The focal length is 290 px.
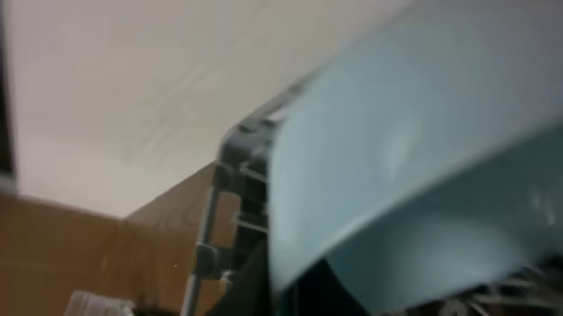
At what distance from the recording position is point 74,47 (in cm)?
36.4

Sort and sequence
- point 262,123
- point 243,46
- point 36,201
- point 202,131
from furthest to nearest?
point 36,201 → point 202,131 → point 243,46 → point 262,123

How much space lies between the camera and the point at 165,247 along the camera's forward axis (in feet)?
2.162

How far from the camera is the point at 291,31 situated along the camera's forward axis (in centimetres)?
31.3

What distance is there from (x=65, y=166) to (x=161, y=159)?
1.000 ft

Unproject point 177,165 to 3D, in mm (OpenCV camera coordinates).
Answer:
(-233, 20, 655)

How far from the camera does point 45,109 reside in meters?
0.499

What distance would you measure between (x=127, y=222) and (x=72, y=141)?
22.51 inches

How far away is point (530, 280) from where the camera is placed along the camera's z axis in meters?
0.152

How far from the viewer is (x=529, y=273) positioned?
153mm

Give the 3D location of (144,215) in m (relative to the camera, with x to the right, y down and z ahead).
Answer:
(-0.429, 0.188, 0.908)

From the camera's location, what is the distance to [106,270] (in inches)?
41.46

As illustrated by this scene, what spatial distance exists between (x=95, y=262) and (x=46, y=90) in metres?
0.881

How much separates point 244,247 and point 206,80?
231 millimetres

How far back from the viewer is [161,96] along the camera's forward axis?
43.9 cm

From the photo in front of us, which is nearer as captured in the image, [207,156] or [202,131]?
[202,131]

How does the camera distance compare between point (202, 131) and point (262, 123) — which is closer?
point (262, 123)
